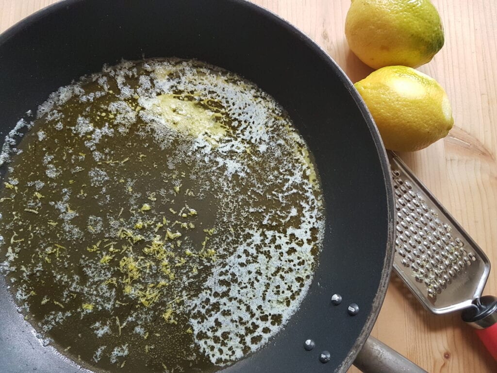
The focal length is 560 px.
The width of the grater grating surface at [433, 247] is 62 mm.
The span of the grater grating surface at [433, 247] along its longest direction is 135 mm.
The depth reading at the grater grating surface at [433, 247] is 438 mm.
